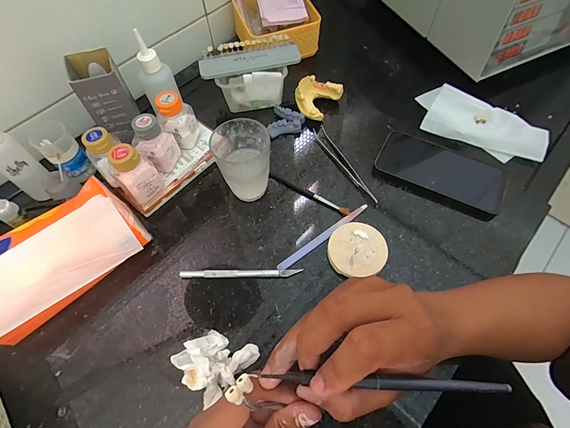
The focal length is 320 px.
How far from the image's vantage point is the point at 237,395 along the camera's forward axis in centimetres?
18.3

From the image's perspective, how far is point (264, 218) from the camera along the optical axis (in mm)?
412

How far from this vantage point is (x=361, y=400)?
0.617 ft

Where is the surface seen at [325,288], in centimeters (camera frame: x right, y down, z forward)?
(4.7, 8.4, 36.5)

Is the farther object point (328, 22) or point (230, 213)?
point (328, 22)

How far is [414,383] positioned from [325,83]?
0.42 m

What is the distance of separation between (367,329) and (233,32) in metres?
0.62

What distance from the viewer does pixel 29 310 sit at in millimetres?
322

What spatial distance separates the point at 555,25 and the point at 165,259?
639mm

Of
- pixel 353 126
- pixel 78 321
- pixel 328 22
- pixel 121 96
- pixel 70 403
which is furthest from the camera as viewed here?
pixel 328 22

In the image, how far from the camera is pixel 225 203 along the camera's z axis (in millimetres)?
424

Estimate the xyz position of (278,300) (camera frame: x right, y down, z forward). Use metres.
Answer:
(-0.007, 0.097, 0.360)

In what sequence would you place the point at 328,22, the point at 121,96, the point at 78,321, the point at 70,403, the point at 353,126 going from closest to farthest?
the point at 70,403, the point at 78,321, the point at 121,96, the point at 353,126, the point at 328,22

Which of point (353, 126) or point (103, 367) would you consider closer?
point (103, 367)

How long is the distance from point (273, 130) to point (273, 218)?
0.14m

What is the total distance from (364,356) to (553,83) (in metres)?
0.68

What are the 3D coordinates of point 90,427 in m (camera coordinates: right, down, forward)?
(-0.186, 0.205, 0.307)

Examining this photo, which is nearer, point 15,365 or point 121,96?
point 15,365

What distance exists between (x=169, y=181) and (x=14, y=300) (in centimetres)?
20.2

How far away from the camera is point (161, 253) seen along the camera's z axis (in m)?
0.39

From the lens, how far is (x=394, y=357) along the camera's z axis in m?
0.16

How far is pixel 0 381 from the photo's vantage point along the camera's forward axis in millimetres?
325

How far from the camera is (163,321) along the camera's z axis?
353mm
